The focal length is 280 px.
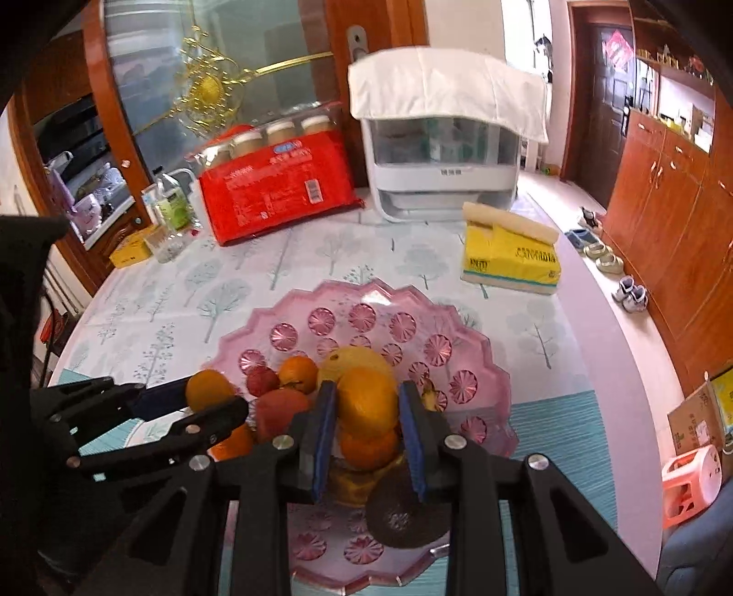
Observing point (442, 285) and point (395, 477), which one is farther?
point (442, 285)

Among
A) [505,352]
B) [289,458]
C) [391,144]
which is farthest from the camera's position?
[391,144]

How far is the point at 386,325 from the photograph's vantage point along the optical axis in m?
0.280

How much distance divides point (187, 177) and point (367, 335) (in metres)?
0.605

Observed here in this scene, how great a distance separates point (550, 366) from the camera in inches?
10.32

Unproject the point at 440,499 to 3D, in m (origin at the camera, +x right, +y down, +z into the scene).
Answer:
(0.022, 0.054, 0.067)

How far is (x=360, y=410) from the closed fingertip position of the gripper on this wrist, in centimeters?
1.6

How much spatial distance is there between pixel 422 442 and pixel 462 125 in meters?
0.427

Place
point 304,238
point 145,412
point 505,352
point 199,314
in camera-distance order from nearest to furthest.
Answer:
point 145,412, point 505,352, point 199,314, point 304,238

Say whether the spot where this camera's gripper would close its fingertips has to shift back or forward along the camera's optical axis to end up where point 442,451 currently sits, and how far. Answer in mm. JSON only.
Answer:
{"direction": "back", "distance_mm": 53}

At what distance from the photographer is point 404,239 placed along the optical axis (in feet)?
1.436

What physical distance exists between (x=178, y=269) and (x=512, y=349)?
24.05 inches

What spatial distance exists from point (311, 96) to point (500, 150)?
16.60 inches

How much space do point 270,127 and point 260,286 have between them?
1.011ft

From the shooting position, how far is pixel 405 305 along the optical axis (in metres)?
0.270

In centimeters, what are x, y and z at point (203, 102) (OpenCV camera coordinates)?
(-38.7, -50.3, 42.8)

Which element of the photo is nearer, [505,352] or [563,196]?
[505,352]

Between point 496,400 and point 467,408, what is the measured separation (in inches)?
1.10

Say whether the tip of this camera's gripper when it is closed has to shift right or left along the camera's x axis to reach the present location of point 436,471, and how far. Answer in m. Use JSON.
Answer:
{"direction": "right", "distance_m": 0.019}

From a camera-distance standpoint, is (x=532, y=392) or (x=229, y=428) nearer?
(x=229, y=428)

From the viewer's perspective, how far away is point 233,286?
1.369ft

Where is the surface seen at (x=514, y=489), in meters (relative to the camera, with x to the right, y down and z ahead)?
(0.045, 0.053, 0.065)

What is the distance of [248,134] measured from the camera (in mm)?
406

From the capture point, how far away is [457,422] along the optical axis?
210mm

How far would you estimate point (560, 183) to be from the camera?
214.3cm

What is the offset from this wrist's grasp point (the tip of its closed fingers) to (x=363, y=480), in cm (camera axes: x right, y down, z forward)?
(-0.4, 8.8, 5.7)

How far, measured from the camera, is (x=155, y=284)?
0.467 meters
